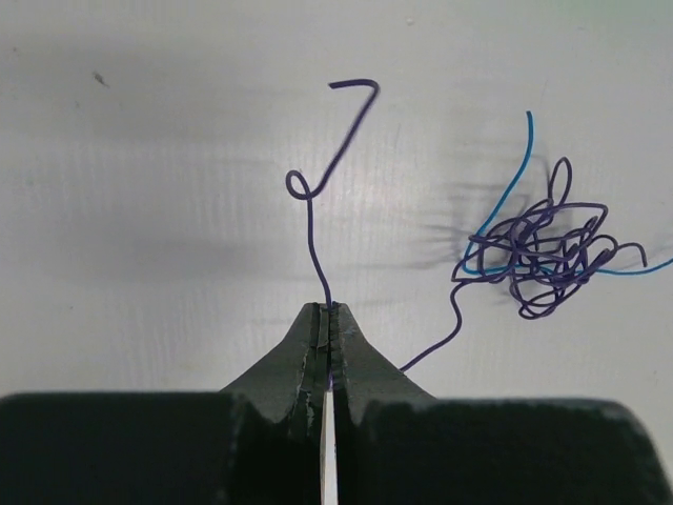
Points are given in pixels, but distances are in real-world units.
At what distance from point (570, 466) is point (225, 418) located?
0.02 m

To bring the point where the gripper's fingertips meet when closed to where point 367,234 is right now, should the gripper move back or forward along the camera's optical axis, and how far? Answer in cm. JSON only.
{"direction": "forward", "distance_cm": 7.8}

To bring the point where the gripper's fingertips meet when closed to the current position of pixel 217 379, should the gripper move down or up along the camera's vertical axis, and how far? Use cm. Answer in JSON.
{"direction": "down", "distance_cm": 4.4}

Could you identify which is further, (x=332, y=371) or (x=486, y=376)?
(x=486, y=376)

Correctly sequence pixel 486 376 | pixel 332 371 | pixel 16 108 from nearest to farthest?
pixel 332 371, pixel 16 108, pixel 486 376

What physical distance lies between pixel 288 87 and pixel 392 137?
5.4 centimetres

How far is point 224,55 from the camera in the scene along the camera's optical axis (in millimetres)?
196

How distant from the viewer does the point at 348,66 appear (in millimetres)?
209

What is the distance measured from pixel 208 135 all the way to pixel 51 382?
0.14m

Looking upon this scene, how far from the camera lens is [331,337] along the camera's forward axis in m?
0.11

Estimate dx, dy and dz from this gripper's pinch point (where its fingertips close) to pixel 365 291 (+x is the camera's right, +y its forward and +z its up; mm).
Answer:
(18, 84, -1)

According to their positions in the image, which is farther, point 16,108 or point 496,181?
point 496,181

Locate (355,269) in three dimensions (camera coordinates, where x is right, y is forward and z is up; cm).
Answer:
(0.9, 23.0, -0.9)

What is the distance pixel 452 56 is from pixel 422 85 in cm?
2.0

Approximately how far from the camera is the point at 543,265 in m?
0.25

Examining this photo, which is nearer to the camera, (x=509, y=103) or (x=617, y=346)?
(x=509, y=103)

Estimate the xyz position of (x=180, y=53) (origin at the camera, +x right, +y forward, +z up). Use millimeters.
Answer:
(-66, 192, 84)

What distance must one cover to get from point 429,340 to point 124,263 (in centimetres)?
15.7

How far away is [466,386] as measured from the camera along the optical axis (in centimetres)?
25.8

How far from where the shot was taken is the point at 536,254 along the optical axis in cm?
24.4

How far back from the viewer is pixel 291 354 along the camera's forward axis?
0.321ft

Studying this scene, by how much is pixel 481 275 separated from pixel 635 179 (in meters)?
0.10

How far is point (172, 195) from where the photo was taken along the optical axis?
20.4 cm

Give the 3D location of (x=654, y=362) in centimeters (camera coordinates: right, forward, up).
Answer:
(19.9, 28.5, -6.9)

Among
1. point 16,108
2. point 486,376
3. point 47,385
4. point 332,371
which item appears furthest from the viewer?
point 486,376

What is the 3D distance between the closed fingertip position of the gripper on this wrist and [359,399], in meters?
0.08

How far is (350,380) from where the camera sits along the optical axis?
0.08 m
